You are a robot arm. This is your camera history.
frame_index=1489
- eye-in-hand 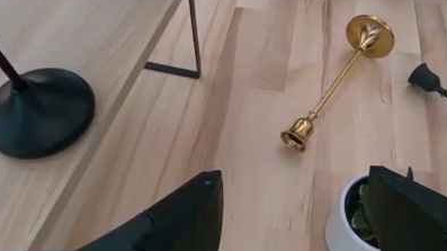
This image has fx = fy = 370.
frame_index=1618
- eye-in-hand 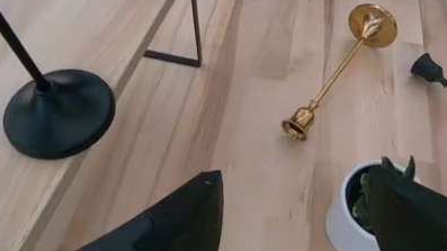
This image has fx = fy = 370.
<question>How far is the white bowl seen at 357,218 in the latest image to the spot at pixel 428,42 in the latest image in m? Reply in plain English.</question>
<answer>Straight line: 0.329 meters.</answer>
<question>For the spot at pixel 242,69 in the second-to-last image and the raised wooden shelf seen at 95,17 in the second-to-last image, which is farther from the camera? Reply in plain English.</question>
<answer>It would be the spot at pixel 242,69 in the second-to-last image.</answer>
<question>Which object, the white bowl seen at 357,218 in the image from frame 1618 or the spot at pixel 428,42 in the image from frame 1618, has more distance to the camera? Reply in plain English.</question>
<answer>The spot at pixel 428,42 in the image from frame 1618, by depth.</answer>
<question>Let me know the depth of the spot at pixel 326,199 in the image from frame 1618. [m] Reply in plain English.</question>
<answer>I'd estimate 0.369 meters.</answer>
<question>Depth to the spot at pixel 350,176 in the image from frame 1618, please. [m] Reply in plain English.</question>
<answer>The spot at pixel 350,176 in the image from frame 1618 sits about 0.302 meters away.</answer>
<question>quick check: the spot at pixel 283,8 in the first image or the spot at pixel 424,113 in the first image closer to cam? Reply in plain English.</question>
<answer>The spot at pixel 424,113 in the first image is closer to the camera.</answer>
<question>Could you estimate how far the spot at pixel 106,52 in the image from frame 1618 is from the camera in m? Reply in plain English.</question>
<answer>Depth: 0.288 meters.</answer>
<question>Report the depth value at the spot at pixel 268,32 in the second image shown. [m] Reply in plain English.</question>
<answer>The depth is 0.499 meters.</answer>
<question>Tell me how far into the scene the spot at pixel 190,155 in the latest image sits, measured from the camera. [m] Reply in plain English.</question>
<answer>Close to 0.401 meters.</answer>
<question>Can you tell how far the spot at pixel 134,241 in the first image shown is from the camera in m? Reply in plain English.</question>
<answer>Roughly 0.064 meters from the viewpoint.</answer>
